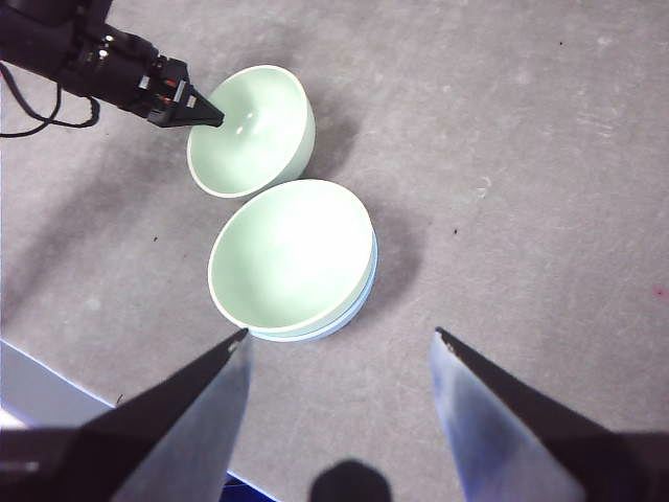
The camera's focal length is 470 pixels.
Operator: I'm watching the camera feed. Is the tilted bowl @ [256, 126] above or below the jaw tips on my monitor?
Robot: above
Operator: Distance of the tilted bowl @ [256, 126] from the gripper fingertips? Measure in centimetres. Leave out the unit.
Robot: 42.4
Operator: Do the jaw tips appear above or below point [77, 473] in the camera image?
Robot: above
